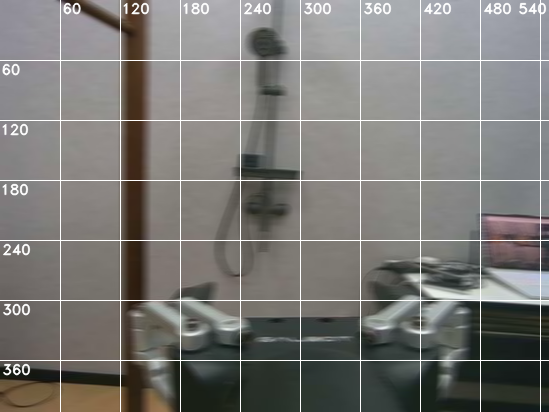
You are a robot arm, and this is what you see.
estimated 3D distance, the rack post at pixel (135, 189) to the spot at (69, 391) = 1.46 m
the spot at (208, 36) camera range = 1.53 m
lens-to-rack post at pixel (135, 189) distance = 0.78 m
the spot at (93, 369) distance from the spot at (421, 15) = 2.32 m
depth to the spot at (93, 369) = 1.70 m
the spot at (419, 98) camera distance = 1.53 m
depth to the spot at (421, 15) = 1.49 m
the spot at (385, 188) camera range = 1.57 m
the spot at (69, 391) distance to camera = 1.65 m
